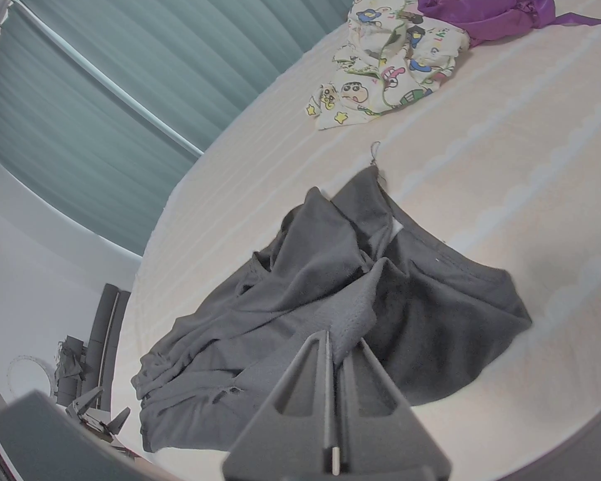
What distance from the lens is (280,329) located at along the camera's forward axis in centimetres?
19.0

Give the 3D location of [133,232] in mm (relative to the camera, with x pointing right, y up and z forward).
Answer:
(-1787, 52, 2012)

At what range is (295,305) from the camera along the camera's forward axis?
0.185m

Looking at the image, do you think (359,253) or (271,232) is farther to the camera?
(271,232)

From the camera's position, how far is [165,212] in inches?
48.43

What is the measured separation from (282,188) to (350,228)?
0.180m

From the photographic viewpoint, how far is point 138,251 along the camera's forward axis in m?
2.224

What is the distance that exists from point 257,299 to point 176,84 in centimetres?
166.7

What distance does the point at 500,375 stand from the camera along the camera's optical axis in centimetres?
8.0

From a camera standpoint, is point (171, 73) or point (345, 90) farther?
point (171, 73)

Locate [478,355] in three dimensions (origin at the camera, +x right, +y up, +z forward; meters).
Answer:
(0.096, -0.068, 0.089)

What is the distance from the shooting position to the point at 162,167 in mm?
1590

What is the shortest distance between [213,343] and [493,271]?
0.293m

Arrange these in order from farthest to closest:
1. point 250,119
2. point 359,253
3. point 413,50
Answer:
point 250,119 > point 413,50 > point 359,253

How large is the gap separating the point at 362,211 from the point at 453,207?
0.081 metres

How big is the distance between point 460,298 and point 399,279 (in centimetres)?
4.1

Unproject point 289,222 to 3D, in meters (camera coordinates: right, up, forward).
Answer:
(-0.013, 0.020, 0.249)

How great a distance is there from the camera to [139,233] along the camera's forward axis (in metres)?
2.044

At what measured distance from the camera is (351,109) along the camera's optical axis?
0.276 m

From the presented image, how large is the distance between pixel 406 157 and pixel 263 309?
21.1 cm

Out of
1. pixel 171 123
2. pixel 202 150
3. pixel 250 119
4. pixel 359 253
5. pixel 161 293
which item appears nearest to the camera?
pixel 359 253

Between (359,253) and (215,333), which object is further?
(215,333)

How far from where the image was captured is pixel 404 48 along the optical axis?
0.196 metres
